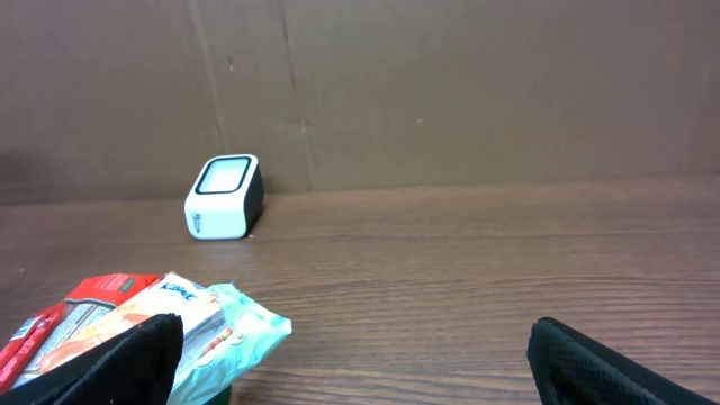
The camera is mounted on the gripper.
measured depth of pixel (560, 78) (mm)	525
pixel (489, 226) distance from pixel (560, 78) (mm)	248
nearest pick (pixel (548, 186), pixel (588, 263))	pixel (588, 263)
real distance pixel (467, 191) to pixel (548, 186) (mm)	125
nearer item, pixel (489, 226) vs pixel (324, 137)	pixel (489, 226)
